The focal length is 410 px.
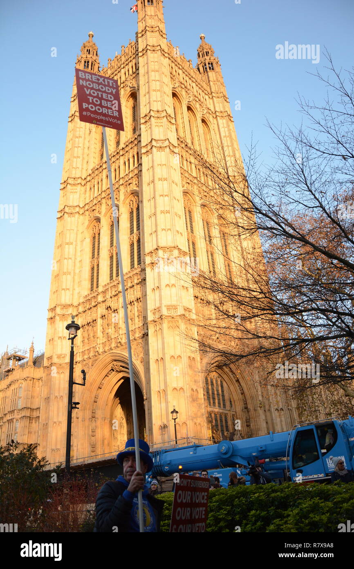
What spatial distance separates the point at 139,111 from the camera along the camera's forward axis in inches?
1304

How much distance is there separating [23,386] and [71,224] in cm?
1430

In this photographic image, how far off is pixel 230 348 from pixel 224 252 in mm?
7903

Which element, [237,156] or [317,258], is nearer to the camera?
[317,258]

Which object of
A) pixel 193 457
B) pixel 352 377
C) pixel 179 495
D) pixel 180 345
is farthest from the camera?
pixel 180 345

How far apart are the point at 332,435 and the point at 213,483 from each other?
3460mm

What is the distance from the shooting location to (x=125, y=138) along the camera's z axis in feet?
111

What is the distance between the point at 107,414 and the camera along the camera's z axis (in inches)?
1062

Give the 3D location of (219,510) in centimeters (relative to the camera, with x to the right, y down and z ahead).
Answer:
(66, 350, 632)

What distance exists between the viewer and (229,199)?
10.0 meters

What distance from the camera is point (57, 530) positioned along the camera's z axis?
23.9ft

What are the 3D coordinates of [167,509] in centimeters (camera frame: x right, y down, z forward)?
(-17, 392, 712)

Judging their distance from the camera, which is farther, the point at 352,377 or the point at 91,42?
the point at 91,42

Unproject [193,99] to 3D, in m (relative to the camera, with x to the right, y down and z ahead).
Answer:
(1.52, -17.39, 38.34)

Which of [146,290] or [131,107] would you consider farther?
[131,107]

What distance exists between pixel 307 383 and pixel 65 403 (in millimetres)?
19213

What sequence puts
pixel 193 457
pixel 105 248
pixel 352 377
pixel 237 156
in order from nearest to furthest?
pixel 352 377 → pixel 193 457 → pixel 105 248 → pixel 237 156

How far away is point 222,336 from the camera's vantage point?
2498 centimetres

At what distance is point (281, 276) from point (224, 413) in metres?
16.7

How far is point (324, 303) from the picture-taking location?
26.5 ft

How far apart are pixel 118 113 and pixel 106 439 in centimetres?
2279

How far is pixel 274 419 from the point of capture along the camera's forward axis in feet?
85.8

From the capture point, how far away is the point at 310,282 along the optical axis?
826cm
